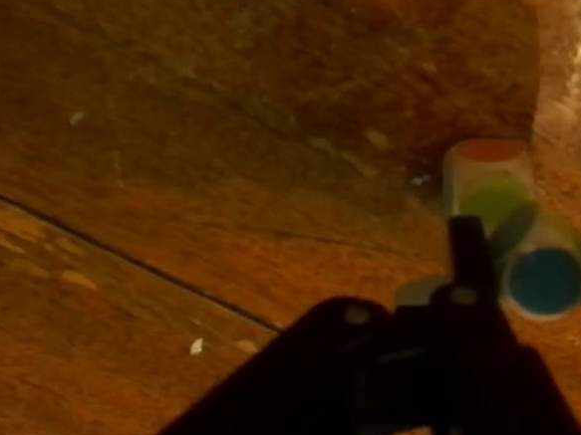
1. So how far away from us is the surface at (179, 374) in this picture?
[A] 222 mm [B] 143 mm
A
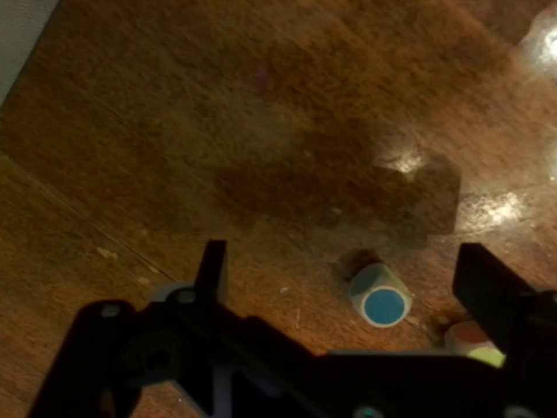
2. So how far away from us is the surface at (467, 152) in this picture?
[A] 44 mm [B] 22 mm [C] 173 mm [D] 87 mm
C
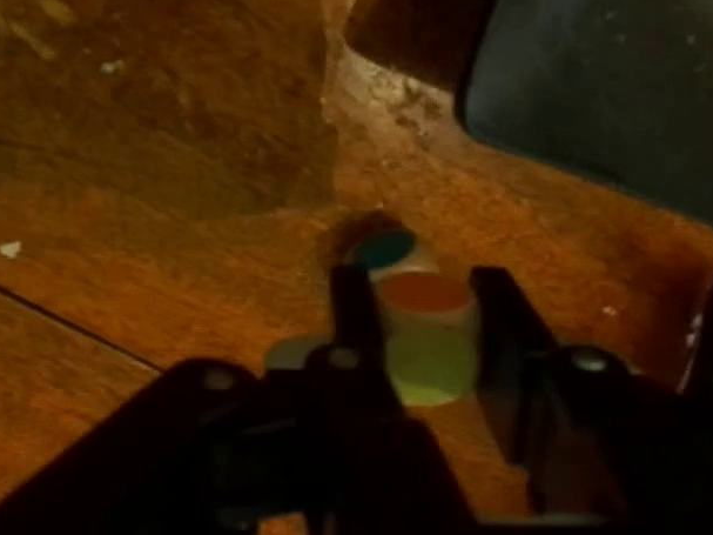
3. So how far away from us is the surface at (98, 288) in this picture?
[A] 805 mm [B] 406 mm [C] 104 mm [D] 205 mm
D
